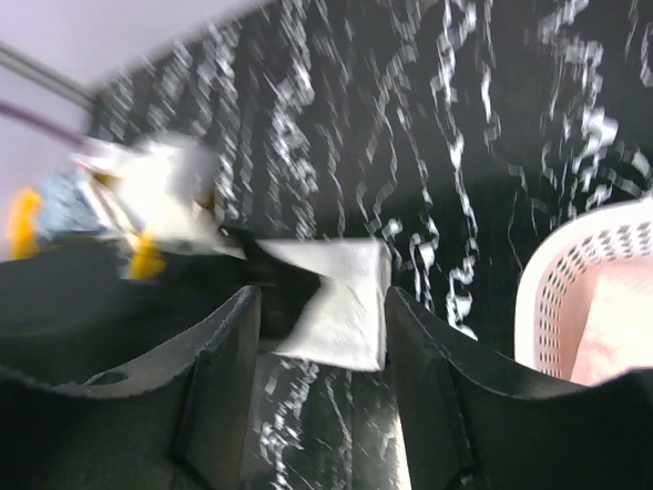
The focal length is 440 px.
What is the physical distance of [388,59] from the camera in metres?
0.522

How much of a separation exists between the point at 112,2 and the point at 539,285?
0.749 metres

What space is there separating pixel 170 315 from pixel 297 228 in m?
0.283

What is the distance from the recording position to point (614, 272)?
0.322 m

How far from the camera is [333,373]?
1.503 feet

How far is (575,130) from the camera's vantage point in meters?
0.394

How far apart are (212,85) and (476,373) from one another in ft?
2.294

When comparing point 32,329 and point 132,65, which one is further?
point 132,65

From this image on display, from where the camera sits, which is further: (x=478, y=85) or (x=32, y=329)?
(x=478, y=85)

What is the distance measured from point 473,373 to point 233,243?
0.225 meters

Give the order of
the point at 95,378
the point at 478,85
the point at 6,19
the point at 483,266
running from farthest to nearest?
the point at 6,19 > the point at 478,85 > the point at 483,266 > the point at 95,378

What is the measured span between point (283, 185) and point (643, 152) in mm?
378

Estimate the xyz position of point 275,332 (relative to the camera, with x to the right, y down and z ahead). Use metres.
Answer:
(-0.036, 0.061, 0.307)

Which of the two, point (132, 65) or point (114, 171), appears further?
point (132, 65)

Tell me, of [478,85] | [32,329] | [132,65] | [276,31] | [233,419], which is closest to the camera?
[233,419]

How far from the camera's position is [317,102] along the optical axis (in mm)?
563

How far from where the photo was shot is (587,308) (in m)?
0.329

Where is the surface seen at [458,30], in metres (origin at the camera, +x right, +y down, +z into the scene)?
(0.148, -0.241, 0.482)

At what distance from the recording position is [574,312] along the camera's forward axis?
13.41 inches

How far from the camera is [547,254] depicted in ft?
0.994

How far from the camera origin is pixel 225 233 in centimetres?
28.0

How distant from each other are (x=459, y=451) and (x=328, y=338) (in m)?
0.384

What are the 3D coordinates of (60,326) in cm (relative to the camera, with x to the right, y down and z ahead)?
(-10.7, 3.3, 17.4)
